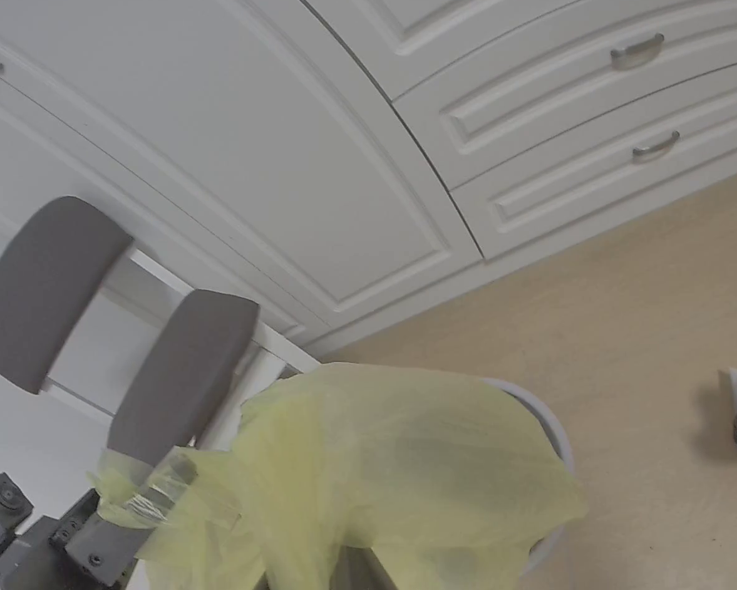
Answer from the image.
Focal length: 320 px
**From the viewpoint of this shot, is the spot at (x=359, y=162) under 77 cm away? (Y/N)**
Y

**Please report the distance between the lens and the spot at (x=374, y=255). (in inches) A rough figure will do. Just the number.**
27

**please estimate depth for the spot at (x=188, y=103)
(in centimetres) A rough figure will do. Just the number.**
43

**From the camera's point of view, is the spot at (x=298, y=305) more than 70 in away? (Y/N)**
N

